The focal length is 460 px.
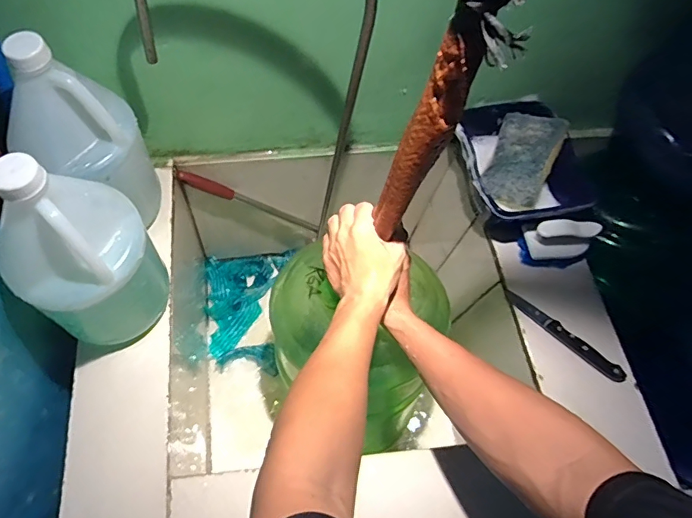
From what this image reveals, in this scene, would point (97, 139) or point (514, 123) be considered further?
point (514, 123)

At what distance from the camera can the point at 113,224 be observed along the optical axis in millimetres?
454

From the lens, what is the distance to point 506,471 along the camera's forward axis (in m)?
0.429

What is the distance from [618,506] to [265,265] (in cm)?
80.9

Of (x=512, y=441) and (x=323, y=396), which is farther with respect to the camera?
(x=512, y=441)

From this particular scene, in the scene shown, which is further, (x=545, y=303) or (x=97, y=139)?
(x=545, y=303)

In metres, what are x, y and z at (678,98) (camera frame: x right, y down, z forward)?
(0.532, -0.262, 0.816)

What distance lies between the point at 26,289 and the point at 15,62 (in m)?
0.223

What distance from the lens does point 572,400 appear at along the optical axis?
2.263 ft

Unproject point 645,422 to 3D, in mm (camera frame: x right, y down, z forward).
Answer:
(390, 217, 663)

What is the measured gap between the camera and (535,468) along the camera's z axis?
412 millimetres

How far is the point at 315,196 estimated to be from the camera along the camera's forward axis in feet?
2.779

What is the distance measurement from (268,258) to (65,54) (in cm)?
61.1

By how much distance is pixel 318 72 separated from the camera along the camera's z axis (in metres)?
0.632

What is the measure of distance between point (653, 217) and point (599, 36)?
0.327 m

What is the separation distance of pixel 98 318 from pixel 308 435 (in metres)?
0.350

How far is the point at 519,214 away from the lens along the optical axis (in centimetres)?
68.8

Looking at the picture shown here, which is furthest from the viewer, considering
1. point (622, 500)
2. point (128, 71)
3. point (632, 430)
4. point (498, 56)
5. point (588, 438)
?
point (632, 430)

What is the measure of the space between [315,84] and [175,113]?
21.0 centimetres

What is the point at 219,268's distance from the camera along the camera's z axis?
1026 millimetres

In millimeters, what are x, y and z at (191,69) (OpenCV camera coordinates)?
(-208, -253, 590)

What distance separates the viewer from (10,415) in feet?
1.529

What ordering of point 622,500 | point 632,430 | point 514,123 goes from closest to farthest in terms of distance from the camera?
point 622,500, point 632,430, point 514,123
